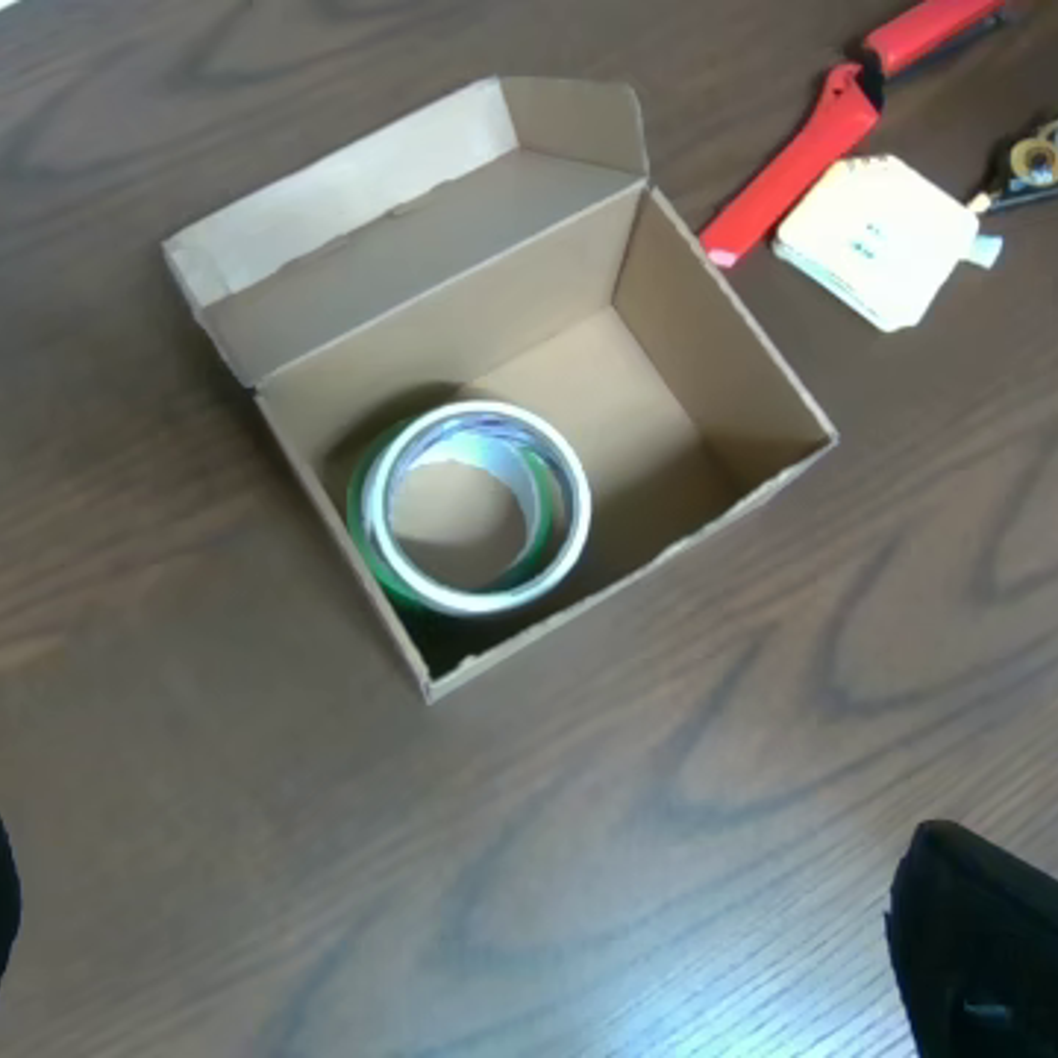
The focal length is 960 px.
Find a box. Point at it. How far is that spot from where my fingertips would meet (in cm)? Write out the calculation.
Where the fingertips would meet: at (436, 869), depth: about 9.5 cm
Box: at (471, 263), depth: about 40.2 cm
Ahead = object depth - fingertip depth = 40.2 - 9.5 = 30.7 cm
Right of the fingertips: about 1.2 cm
Down from the fingertips: about -14.7 cm
Distance = sqrt(ahead^2 + right^2 + down^2) = sqrt(30.7^2 + 1.2^2 + (-14.7)^2) = 34.1 cm
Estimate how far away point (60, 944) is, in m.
0.423
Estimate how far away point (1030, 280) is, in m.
0.505
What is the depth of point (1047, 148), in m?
0.510
